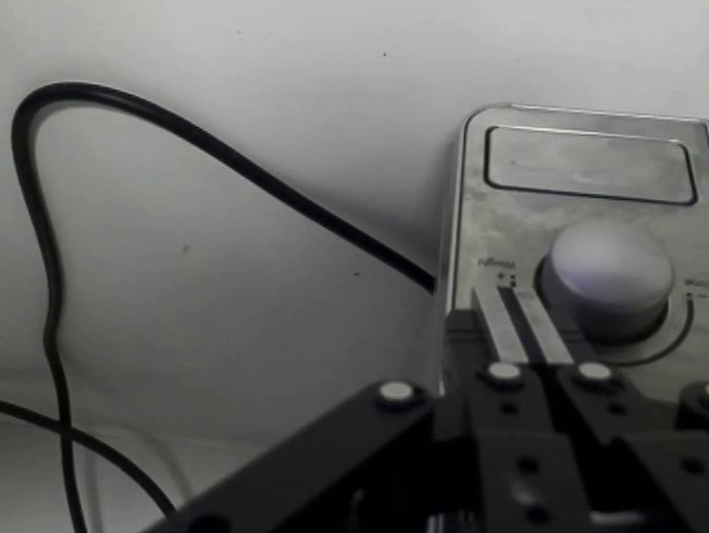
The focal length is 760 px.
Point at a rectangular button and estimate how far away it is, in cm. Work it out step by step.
Position in the image: (590, 165)
Opposite edges: (485, 155), (692, 174)
Size in the image = sqrt((692 - 485)**2 + (174 - 155)**2) = 208 px
Actual size ~ 6.1 cm
Depth = focal length * actual size / size in the image = 760 * 6.1 / 208 = 22.3 cm
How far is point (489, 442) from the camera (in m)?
0.100
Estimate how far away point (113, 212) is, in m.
0.337
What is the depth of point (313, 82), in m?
0.267
